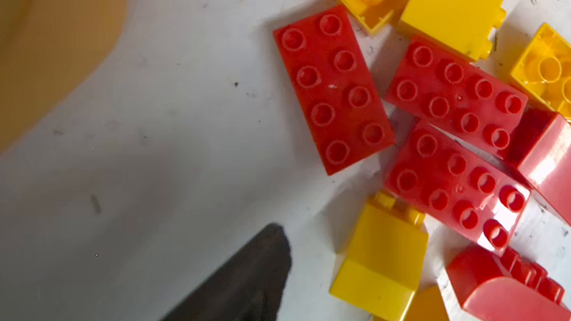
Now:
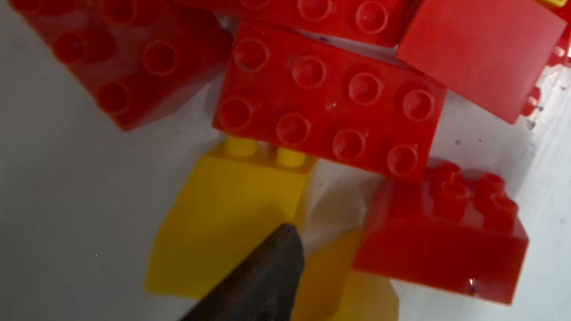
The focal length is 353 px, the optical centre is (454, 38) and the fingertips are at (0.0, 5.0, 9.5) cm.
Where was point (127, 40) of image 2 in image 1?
[356, 117]
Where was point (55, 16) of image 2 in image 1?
[319, 93]
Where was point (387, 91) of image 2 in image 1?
[497, 188]
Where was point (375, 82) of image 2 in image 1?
[494, 180]
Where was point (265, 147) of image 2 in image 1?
[399, 208]
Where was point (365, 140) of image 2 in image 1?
[479, 218]
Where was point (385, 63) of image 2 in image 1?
[498, 169]
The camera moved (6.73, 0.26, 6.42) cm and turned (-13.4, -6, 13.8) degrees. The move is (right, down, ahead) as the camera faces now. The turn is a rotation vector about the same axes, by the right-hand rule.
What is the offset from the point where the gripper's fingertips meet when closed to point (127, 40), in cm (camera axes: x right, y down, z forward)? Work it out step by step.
Same point in image 1: (356, 117)
Lens distortion: small
With the camera's turn undone = (356, 117) rotated by (13.4, 6, -13.8) degrees = (408, 49)
Shift in x = 408 − 127 = 281 px
Pixels from centre = 408 − 454 = -46 px
Depth = (focal length × move right − pixels from centre × move ahead) / shift = (353 × 6.73 − (-46) × 6.42) / 281 = (2375.69 − (-295.32)) / 281 = 2671.01 / 281 = 9.5 cm
Right of the camera = (x − centre x) × depth / focal length = (127 − 454) × 9.5 / 353 = -8.8 cm
Down from the camera = (y − centre y) × depth / focal length = (40 − 38) × 9.5 / 353 = 0.1 cm
From the fingertips = (right, down, depth) − fingertips = (-8.8, 0.1, 9.5) − (0.0, 5.0, 9.5) = (-8.8, -4.9, 0.0) cm
Is that point where the fingertips would close? no
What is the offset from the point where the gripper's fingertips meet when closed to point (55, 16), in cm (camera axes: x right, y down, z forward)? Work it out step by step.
Same point in image 1: (319, 93)
Lens distortion: small
With the camera's turn undone = (319, 93) rotated by (13.4, 6, -13.8) degrees = (368, 35)
Shift in x = 368 − 55 = 313 px
Pixels from centre = 368 − 454 = -86 px
Depth = (focal length × move right − pixels from centre × move ahead) / shift = (353 × 6.73 − (-86) × 6.42) / 313 = (2375.69 − (-552.12)) / 313 = 2927.81 / 313 = 9.4 cm
Right of the camera = (x − centre x) × depth / focal length = (55 − 454) × 9.4 / 353 = -10.6 cm
Down from the camera = (y − centre y) × depth / focal length = (16 − 38) × 9.4 / 353 = -0.6 cm
From the fingertips = (right, down, depth) − fingertips = (-10.6, -0.6, 9.4) − (0.0, 5.0, 9.5) = (-10.6, -5.6, -0.1) cm
Is that point where the fingertips would close? no
